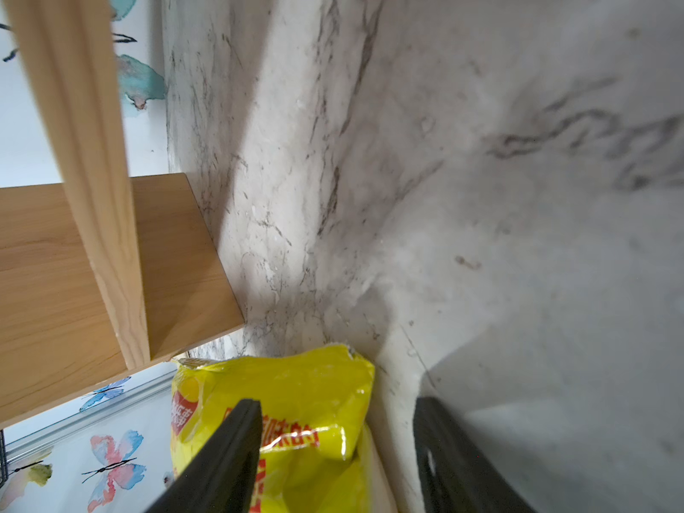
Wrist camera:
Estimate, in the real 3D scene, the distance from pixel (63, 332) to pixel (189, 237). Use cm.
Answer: 9.9 centimeters
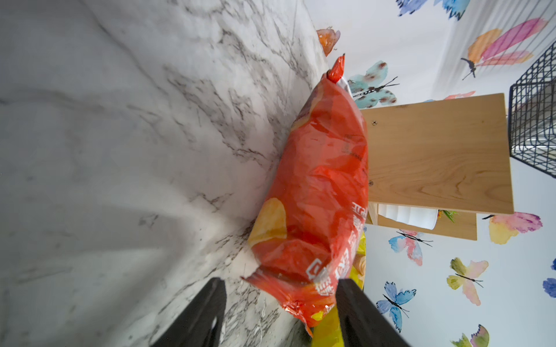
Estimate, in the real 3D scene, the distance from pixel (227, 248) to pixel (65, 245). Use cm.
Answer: 8.0 centimeters
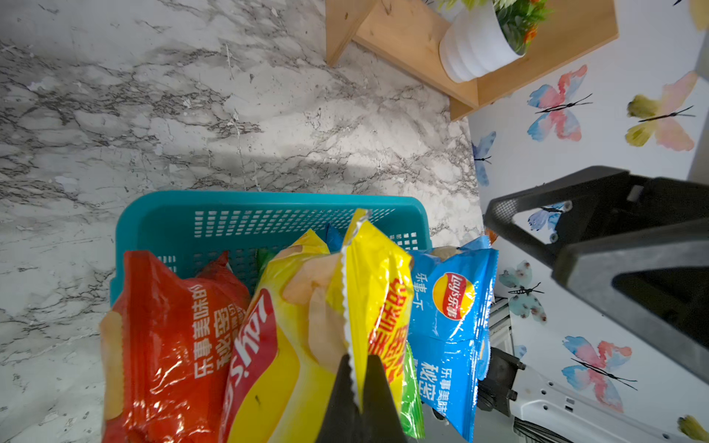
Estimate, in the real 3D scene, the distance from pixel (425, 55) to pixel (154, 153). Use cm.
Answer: 46.4 centimeters
